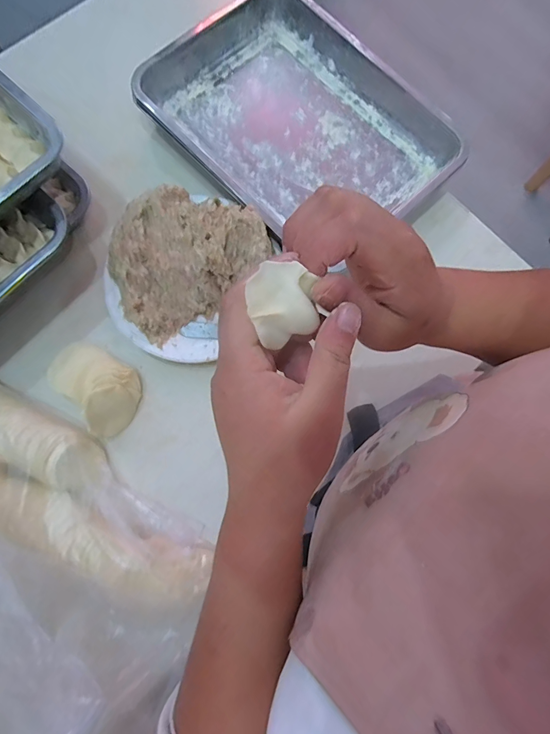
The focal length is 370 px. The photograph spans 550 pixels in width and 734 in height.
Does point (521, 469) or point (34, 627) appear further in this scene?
point (34, 627)

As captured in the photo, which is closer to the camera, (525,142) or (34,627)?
(34,627)

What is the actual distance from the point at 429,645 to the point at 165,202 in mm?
497

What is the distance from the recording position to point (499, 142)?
1390 millimetres

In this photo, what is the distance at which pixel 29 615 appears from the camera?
315 millimetres

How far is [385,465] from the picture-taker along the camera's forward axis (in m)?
0.242

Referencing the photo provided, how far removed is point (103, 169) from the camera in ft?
1.771

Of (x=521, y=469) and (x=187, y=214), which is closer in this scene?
(x=521, y=469)

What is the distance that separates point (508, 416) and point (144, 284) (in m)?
0.407

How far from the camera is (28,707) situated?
0.272 metres

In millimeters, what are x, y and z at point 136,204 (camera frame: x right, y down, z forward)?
(-165, -191, 455)

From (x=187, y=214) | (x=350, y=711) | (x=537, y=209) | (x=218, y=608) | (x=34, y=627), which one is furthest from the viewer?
(x=537, y=209)

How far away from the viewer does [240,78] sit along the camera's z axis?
57.2 centimetres

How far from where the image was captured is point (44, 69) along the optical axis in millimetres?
553

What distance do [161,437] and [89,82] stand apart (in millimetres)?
531

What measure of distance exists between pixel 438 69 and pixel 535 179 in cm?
58.4

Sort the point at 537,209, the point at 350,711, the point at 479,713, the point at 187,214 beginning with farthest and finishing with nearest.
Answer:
the point at 537,209 → the point at 187,214 → the point at 350,711 → the point at 479,713

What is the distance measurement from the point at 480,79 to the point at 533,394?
189.7cm

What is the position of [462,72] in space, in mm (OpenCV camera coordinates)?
(739, -1154, 1515)

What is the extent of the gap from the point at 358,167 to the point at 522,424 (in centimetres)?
47.3

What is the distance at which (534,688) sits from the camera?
0.408 feet

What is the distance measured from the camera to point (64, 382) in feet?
1.447

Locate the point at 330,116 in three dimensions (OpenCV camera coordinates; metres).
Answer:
(0.081, -0.361, 0.558)
